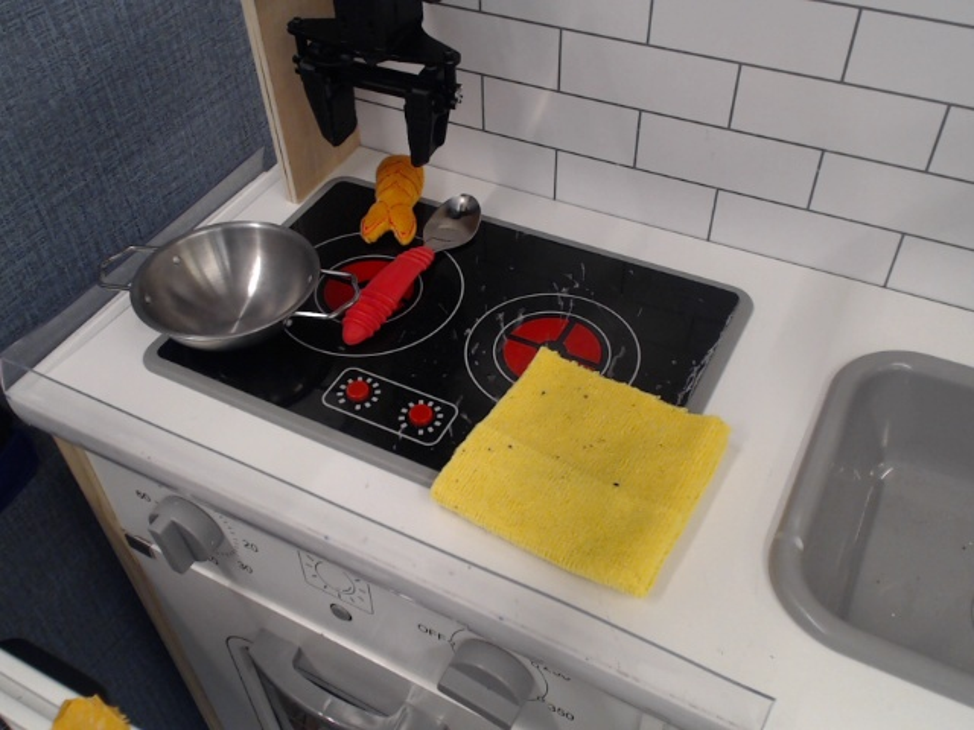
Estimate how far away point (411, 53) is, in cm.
48.2
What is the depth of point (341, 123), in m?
0.541
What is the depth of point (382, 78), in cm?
50.1
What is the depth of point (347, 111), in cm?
54.3
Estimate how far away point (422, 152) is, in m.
0.515
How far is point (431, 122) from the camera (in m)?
0.498
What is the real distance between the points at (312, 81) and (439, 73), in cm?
7.4
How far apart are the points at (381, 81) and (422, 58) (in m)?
0.034
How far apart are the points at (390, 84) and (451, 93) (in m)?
0.037
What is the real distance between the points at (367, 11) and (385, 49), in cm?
2.2
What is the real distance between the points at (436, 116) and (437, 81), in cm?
1.9
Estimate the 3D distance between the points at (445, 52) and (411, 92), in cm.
2.7
